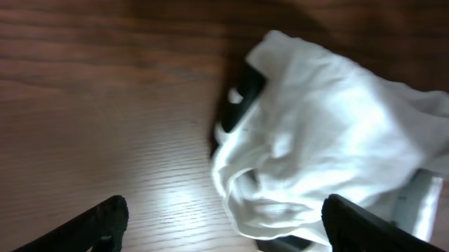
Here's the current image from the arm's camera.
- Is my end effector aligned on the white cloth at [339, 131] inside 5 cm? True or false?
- False.
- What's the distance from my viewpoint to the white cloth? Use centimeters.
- 13.2 cm.
